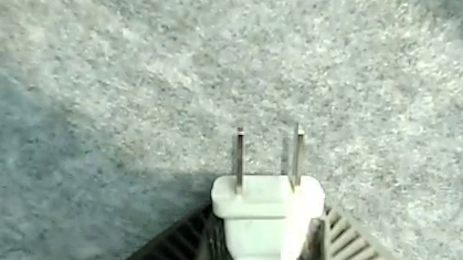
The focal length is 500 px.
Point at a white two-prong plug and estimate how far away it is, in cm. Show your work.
Location: (266, 210)
Opposite edges: (226, 237), (323, 212)
Apparent size = √((323 - 226)² + (237 - 212)²) = 100 px
Real size ≈ 2.4 cm
Depth = focal length × real size / apparent size = 500 × 2.4 / 100 = 12.0 cm
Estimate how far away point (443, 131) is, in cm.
12.3
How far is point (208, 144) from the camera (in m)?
0.12
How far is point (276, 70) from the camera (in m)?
0.12
